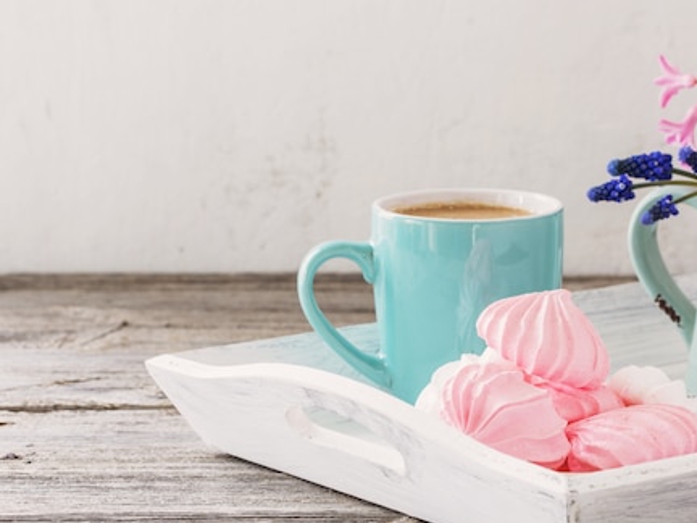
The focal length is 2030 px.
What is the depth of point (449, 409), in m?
0.779
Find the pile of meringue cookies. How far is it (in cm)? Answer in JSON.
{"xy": [565, 393], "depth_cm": 80.9}
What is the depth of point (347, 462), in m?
0.806
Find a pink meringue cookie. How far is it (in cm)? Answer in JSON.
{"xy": [636, 436], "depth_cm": 76.8}
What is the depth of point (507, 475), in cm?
72.9
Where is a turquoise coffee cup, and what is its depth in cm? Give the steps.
Pixel: (438, 276)
Edge pixels: (325, 341), (560, 202)
Span in the image = sqrt((560 - 325)^2 + (341 - 202)^2) = 273 px
Real span ≈ 12.1 cm
Depth = focal length * real span / span in the image = 2030 * 12.1 / 273 = 90.0 cm
